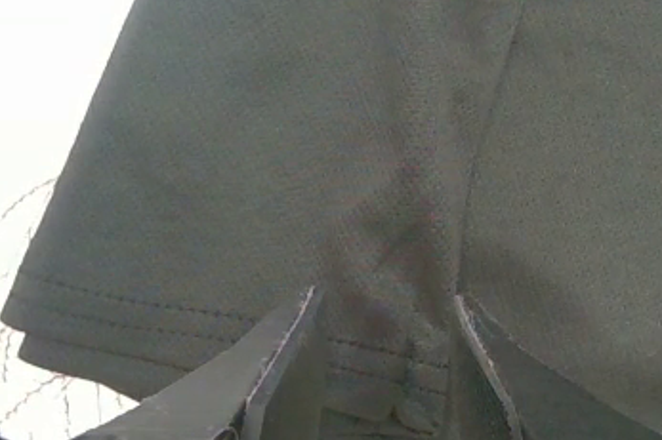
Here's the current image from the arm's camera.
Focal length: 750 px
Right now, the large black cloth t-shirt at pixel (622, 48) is 9.5 centimetres from the gripper tips.
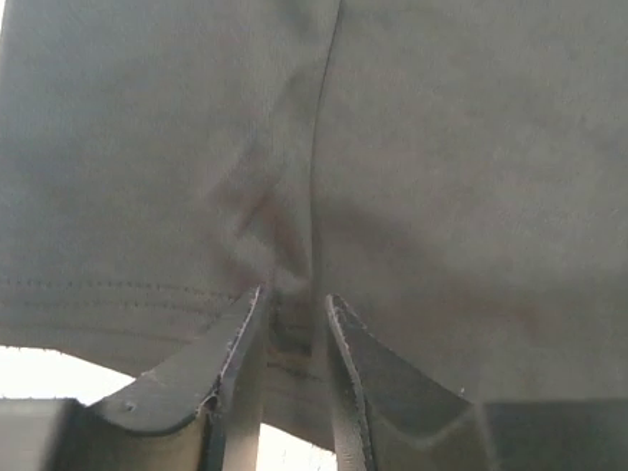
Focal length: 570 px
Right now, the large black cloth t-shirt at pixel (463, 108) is 7.4 centimetres from the gripper tips.
